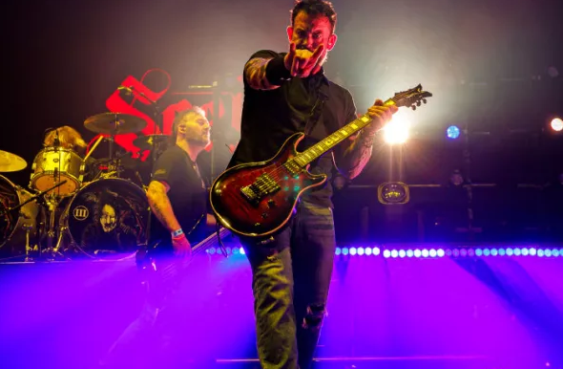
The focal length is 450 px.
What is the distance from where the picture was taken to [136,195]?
513 cm

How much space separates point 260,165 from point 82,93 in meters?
5.65

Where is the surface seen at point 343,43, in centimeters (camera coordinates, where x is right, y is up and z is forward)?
(86, 195, 627)

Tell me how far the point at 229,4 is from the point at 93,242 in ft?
11.9

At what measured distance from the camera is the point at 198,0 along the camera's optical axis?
6.30 meters

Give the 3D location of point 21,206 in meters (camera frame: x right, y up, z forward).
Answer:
(-2.86, -0.24, 5.11)

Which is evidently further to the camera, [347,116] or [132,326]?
[132,326]

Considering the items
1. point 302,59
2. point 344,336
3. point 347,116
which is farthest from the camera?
point 344,336

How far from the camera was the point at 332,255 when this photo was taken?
2.07 m

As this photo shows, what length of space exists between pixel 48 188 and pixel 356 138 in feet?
15.8

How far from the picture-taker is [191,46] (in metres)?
6.58

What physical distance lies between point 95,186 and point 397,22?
4514 mm

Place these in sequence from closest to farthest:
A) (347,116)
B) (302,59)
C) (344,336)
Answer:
1. (302,59)
2. (347,116)
3. (344,336)

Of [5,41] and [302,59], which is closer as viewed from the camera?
[302,59]

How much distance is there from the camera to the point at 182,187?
3371 millimetres

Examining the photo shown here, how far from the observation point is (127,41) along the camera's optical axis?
21.7 ft

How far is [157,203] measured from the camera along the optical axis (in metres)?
3.24

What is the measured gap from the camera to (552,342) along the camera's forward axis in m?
2.61

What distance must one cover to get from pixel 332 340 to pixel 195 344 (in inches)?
32.4

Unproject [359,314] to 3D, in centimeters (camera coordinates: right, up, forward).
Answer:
(52, -86, 296)

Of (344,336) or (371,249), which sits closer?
(344,336)

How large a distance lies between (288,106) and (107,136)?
5.17m

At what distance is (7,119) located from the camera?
6.64 meters
